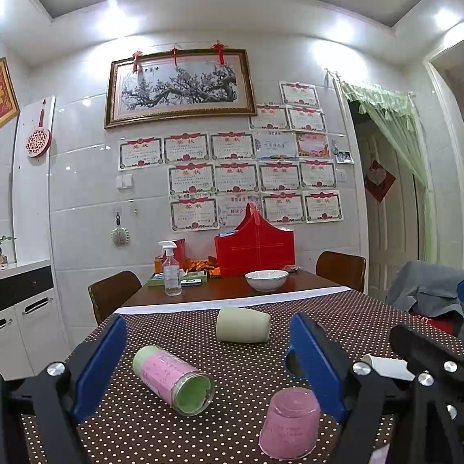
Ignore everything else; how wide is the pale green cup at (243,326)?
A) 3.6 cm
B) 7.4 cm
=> B
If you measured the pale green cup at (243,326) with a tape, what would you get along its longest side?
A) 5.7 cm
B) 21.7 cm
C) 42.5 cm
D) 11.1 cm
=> D
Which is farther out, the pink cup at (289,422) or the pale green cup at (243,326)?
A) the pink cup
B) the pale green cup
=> B
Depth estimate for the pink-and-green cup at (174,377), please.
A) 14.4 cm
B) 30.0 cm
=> B
